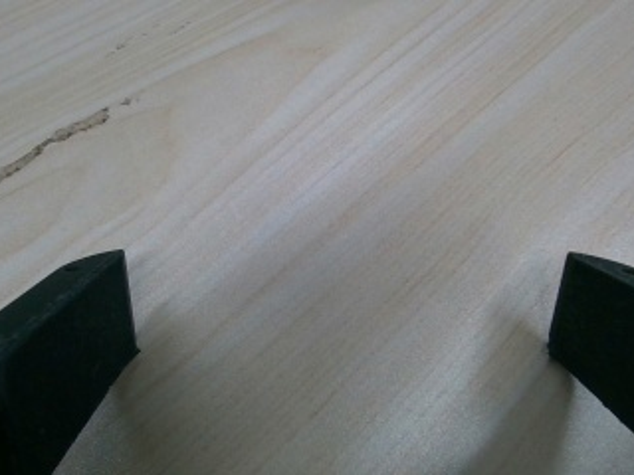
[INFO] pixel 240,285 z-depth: 4.1 inches.
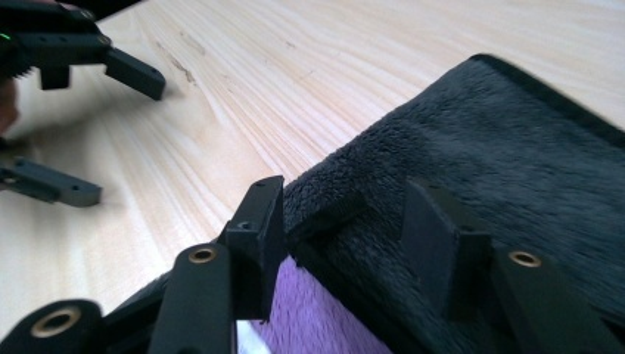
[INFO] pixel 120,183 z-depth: 8.0 inches.
